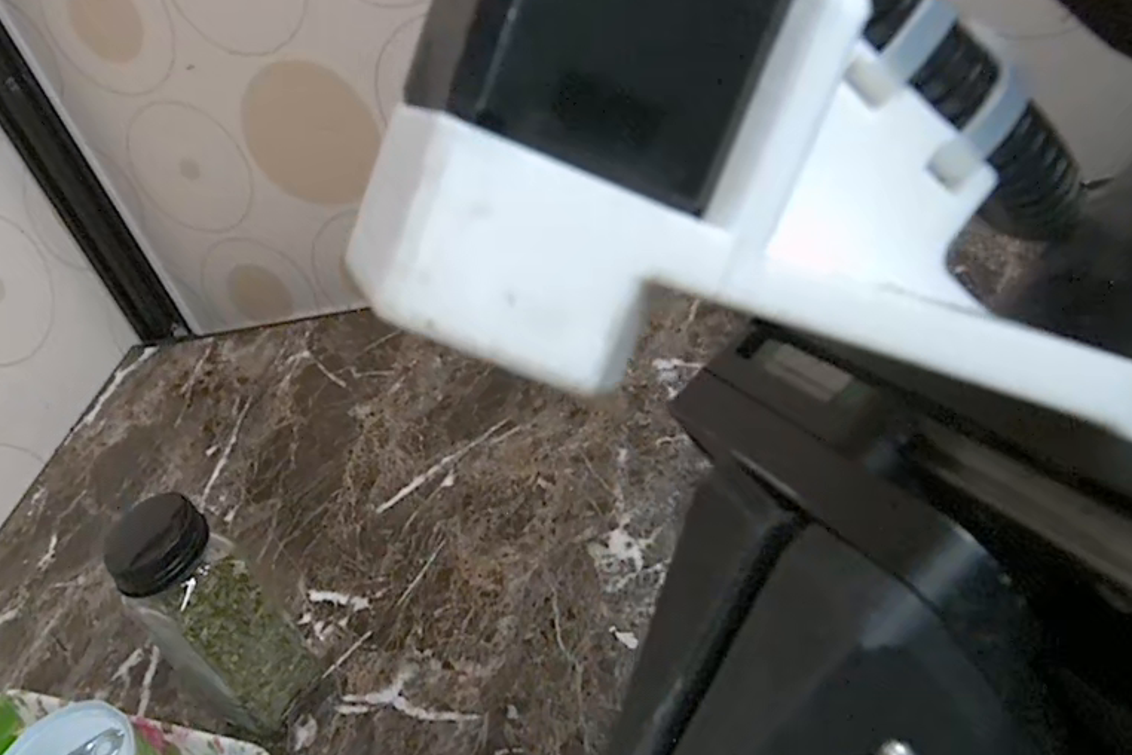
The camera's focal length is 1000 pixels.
(1) Give the true size of the spice jar seen at (205, 599) along its longest axis.
Solution: around 11.7 centimeters
